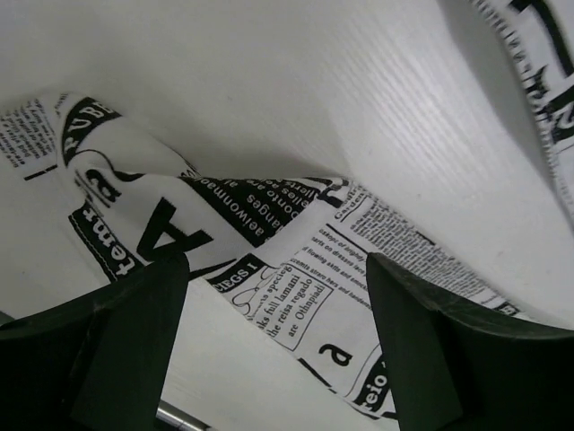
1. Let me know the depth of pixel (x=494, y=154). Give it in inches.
about 9 inches
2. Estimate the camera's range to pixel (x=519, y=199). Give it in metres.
about 0.25 metres
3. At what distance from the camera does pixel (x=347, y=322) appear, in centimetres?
about 27 centimetres
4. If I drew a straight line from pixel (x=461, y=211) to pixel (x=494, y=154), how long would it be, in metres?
about 0.04 metres
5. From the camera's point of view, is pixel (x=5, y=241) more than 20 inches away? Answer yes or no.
no
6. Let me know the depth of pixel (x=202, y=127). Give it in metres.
about 0.20 metres
